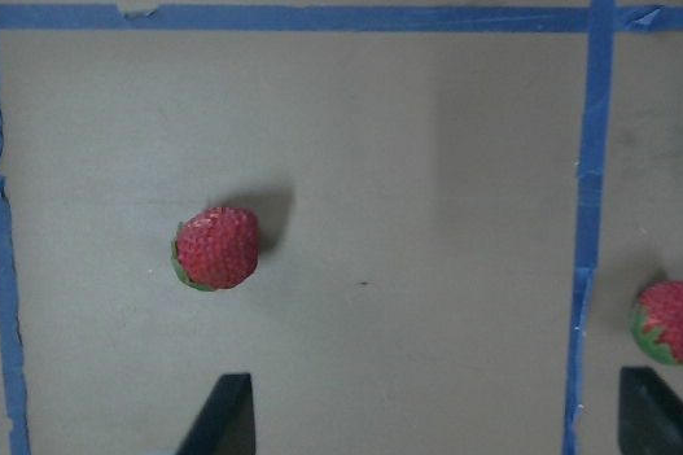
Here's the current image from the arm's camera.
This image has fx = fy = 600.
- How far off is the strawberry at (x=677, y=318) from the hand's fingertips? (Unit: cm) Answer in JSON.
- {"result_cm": 11.9}
